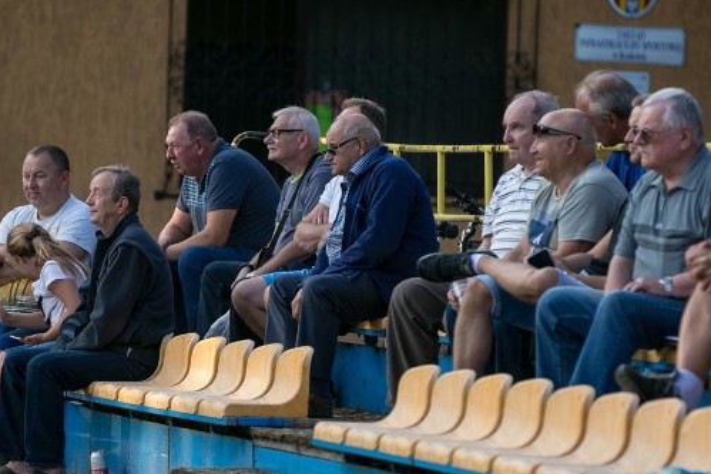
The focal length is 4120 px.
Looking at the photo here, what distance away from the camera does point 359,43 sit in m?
33.2

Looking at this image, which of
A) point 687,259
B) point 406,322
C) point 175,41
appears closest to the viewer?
point 687,259

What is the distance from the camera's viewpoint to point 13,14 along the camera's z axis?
106 ft

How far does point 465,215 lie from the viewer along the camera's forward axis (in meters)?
26.6

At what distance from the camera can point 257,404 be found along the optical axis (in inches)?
674

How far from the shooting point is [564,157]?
17137mm

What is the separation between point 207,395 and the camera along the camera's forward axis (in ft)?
59.2

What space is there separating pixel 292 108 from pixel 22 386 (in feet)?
10.1

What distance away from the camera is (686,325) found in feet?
44.6

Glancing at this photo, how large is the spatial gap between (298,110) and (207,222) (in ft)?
2.96

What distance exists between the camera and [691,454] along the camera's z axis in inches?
478

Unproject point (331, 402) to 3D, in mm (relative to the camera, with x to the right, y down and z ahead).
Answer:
(-107, 730, 18212)

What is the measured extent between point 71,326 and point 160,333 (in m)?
0.47

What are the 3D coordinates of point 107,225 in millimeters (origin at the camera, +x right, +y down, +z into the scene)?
(-1172, -54, 19486)

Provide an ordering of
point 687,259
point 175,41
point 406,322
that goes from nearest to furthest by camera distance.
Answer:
point 687,259 < point 406,322 < point 175,41

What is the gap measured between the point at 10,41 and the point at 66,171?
449 inches

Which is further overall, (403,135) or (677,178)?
(403,135)

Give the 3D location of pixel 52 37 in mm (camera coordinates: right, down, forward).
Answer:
(-2399, -1577, 32547)

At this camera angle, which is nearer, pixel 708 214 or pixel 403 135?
pixel 708 214

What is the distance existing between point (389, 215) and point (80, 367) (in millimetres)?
1881

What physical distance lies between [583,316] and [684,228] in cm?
49

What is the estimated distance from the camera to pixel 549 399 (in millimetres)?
13861

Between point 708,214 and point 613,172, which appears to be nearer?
point 708,214
